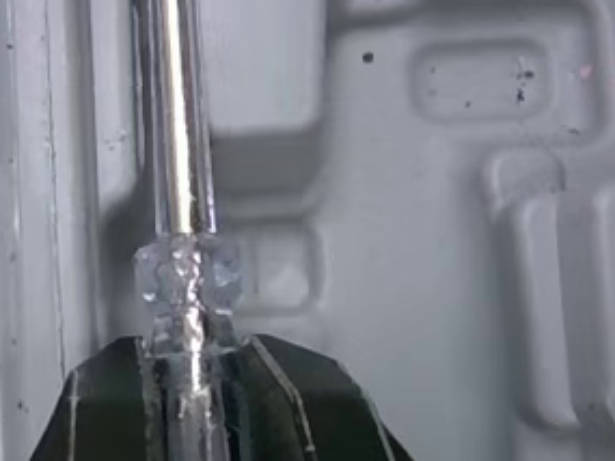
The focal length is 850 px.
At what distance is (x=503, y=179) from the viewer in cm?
11.5

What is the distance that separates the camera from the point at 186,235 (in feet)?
0.33

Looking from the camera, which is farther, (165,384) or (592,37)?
(592,37)

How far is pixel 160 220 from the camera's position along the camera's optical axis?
0.10 m

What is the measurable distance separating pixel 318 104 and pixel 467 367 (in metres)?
0.04

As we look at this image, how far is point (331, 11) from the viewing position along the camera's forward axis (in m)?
0.11

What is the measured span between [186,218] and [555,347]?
0.05 metres

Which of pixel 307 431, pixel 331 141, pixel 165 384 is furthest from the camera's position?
pixel 331 141

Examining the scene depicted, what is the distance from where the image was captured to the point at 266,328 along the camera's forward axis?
0.357 feet

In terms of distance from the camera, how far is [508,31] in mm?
119

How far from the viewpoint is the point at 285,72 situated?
10.9 centimetres

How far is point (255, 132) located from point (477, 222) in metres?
0.03

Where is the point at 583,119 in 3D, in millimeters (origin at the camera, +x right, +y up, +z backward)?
(35, 14, -118)

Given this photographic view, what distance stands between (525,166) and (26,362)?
6.8cm

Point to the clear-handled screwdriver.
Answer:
[184, 272]

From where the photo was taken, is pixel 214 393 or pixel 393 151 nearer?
pixel 214 393

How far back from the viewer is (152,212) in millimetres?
105

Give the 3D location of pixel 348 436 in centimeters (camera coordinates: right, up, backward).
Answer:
(0.3, -1.8, -7.2)
